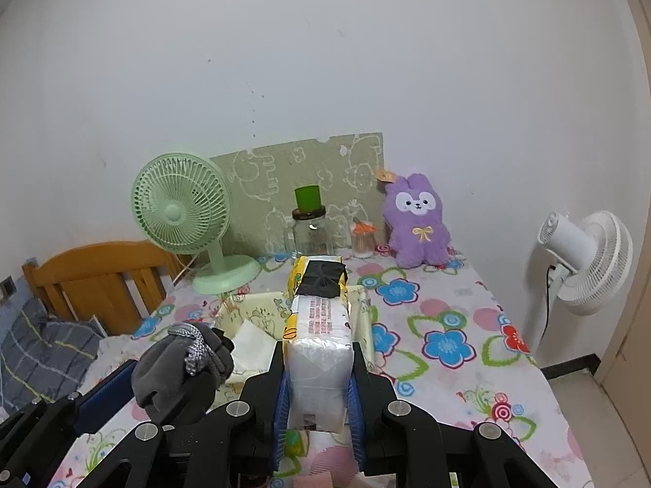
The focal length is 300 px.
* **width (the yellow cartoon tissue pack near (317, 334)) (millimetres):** 22
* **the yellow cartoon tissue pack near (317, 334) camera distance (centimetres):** 9
